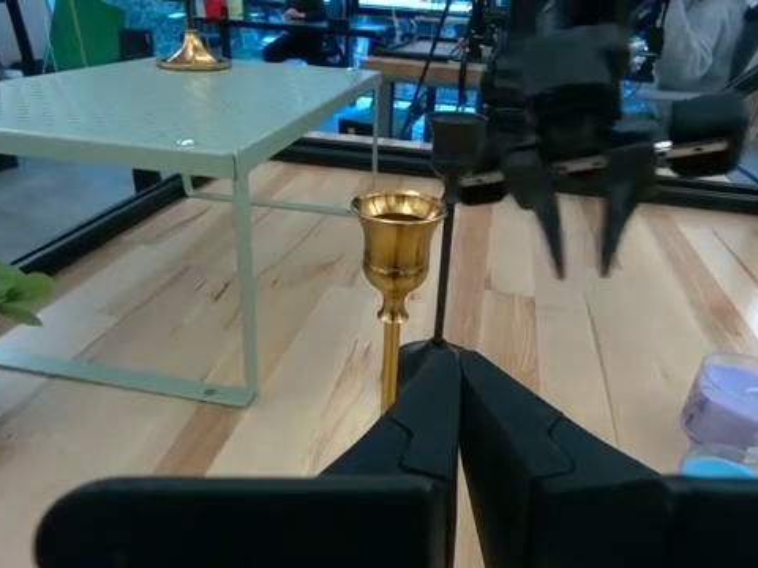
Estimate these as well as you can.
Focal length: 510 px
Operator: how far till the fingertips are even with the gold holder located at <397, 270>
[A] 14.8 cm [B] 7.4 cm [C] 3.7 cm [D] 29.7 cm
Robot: B
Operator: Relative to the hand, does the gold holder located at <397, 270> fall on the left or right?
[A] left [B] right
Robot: A
